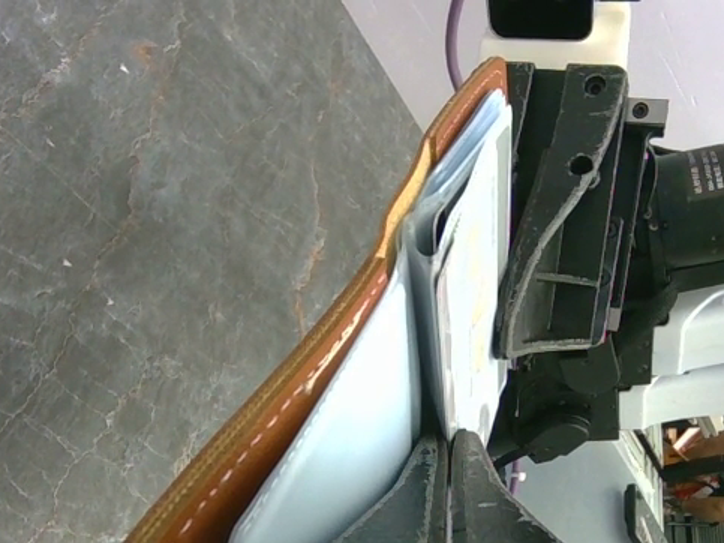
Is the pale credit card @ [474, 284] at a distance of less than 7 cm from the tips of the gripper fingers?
Yes
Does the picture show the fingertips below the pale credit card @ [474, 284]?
Yes
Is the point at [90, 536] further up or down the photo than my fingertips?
Down
